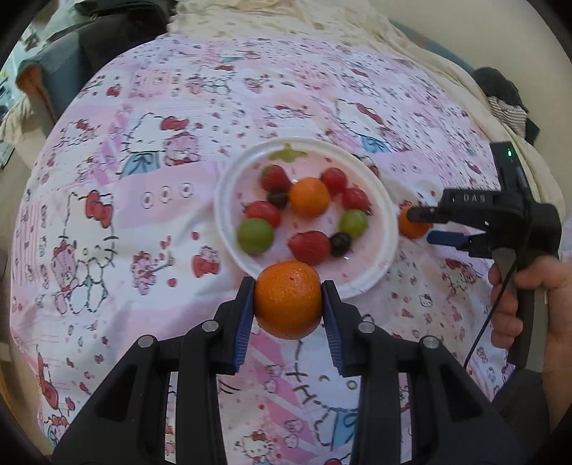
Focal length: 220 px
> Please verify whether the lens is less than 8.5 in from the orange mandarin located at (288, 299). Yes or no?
Yes.
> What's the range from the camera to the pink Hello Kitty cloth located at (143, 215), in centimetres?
That's 18.8 cm.
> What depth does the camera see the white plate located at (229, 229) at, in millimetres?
192 mm, roughly.
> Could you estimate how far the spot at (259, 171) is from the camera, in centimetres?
24.6 cm.
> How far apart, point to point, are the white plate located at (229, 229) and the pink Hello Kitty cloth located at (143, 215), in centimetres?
Somewhere around 9.5 cm.
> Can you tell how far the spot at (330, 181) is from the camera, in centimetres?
Looks like 24.5 cm.
